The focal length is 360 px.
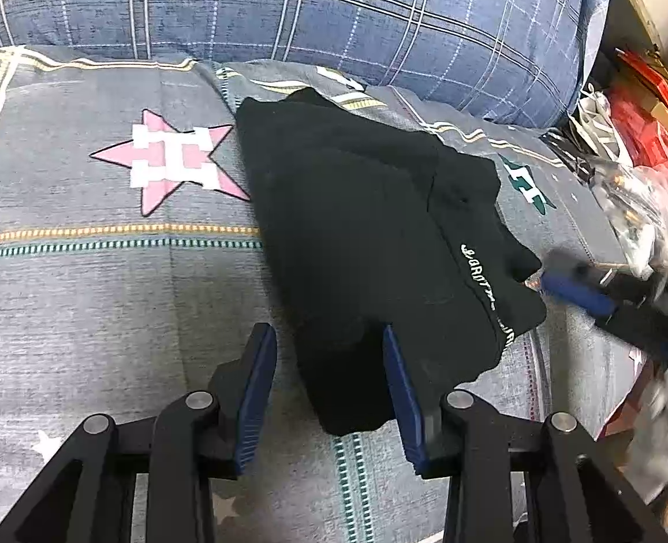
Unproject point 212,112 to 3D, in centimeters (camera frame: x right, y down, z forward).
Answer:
(-9.6, -12.2, 24.8)

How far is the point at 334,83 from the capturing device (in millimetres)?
334

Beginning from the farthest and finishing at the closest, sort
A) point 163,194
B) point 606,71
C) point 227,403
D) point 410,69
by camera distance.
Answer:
point 606,71 > point 410,69 > point 163,194 > point 227,403

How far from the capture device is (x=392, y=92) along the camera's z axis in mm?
394

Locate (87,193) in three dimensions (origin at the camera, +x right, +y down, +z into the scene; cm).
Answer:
(-14.6, -4.3, 17.1)

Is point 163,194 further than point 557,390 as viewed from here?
No

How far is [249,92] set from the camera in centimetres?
27.7

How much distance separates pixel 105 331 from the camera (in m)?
0.145

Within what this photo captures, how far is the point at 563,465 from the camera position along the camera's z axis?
5.5 centimetres

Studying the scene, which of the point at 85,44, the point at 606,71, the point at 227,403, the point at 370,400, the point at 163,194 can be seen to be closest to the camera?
the point at 227,403

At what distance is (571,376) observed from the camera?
268 mm

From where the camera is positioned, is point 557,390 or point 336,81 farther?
point 336,81

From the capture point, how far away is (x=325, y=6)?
304mm

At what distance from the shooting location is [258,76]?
0.997ft

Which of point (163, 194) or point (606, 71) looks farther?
point (606, 71)

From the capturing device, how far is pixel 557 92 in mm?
527

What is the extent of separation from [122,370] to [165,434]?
9.9 cm

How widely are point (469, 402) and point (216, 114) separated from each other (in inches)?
10.22

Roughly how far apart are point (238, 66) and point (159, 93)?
0.107 m

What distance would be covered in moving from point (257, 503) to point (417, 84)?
0.490m

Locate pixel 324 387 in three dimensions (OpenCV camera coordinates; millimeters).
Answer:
(-4, 50, 149)

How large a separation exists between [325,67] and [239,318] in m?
0.325

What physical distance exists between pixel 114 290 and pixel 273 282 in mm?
86
